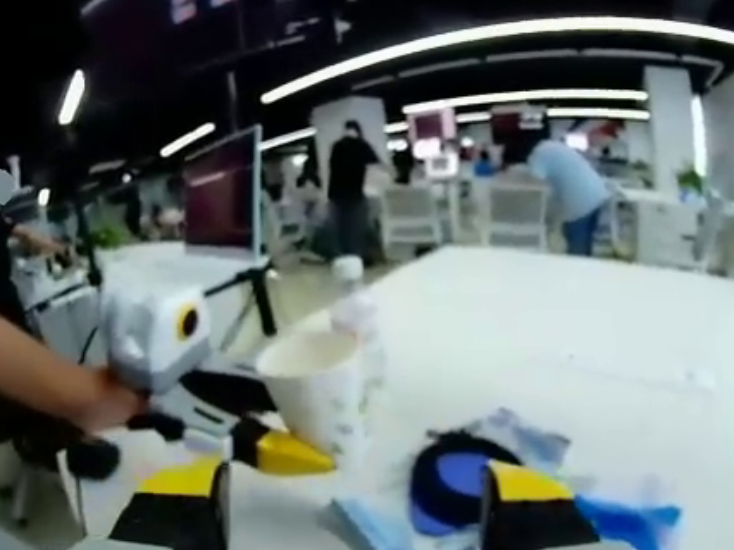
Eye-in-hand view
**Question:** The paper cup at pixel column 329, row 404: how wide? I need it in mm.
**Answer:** 58 mm

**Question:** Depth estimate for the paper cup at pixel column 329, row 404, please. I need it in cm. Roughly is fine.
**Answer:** 21 cm

